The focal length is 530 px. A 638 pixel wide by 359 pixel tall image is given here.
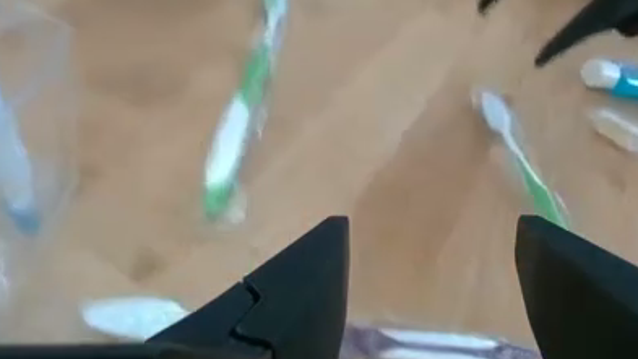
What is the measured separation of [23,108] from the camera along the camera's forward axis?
0.24 meters

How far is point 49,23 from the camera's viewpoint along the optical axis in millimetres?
276

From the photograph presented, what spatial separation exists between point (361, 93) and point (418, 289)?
0.413ft

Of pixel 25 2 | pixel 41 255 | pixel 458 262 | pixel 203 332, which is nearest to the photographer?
pixel 203 332

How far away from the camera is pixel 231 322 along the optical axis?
0.07m

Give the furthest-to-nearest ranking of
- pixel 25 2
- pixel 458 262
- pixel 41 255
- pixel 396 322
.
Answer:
pixel 25 2 > pixel 458 262 > pixel 396 322 > pixel 41 255

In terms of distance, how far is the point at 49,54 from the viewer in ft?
0.87

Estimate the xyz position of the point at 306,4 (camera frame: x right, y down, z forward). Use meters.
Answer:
(-0.008, -0.118, 0.351)

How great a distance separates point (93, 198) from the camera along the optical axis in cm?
22.4

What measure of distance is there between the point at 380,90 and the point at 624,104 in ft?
0.72

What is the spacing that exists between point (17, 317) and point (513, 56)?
351mm

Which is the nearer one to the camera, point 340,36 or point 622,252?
point 622,252

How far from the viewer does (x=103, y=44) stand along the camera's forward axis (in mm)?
277

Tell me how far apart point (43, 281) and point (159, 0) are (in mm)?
177

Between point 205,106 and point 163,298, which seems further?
point 205,106

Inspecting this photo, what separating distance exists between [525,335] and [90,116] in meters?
0.22

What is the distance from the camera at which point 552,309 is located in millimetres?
86

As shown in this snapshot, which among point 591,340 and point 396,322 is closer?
point 591,340

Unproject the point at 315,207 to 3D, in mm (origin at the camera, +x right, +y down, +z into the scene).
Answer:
(-1, 13, 252)

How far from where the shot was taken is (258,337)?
63mm

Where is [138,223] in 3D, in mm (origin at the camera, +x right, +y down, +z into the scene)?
(-71, 17, 223)

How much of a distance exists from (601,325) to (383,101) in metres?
0.25

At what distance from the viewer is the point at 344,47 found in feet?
1.10
